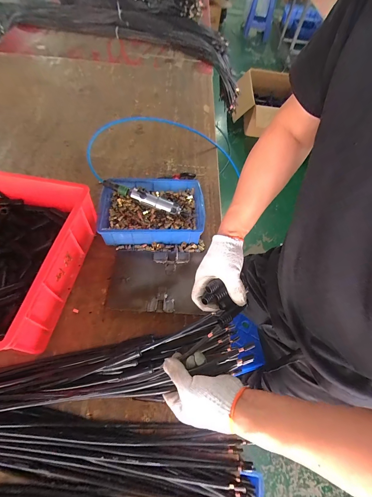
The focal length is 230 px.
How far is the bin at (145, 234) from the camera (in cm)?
70.5
